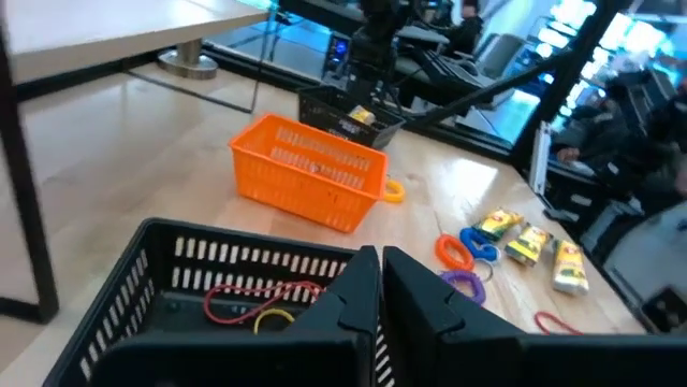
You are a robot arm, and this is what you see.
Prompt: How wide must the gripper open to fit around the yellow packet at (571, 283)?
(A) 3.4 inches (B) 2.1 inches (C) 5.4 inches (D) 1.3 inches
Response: (D)

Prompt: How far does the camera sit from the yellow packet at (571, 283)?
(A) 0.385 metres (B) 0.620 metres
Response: (A)

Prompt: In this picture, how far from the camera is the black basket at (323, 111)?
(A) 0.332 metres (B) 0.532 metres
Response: (B)

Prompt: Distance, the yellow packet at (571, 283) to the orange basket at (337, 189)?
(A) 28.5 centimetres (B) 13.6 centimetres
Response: (A)

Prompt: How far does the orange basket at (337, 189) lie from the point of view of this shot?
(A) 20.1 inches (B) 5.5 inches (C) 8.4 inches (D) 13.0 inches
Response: (D)

